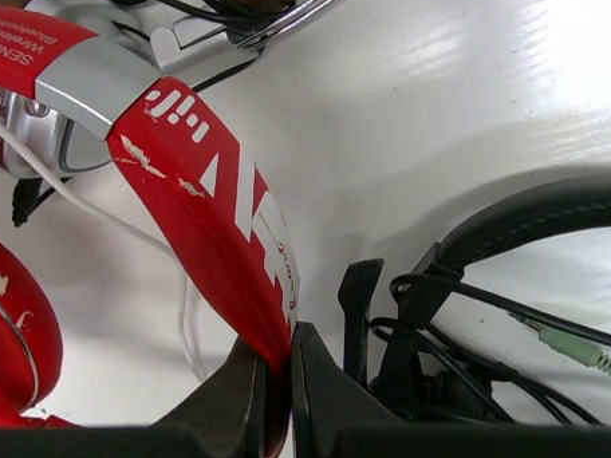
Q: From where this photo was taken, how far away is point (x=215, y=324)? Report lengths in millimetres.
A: 251 mm
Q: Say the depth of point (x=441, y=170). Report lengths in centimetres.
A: 19.7 cm
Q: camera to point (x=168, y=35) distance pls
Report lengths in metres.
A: 0.165 m
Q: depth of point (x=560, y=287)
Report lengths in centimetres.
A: 19.7 cm
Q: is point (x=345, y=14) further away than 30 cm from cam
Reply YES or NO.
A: NO
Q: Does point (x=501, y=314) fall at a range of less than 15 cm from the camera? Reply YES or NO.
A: NO
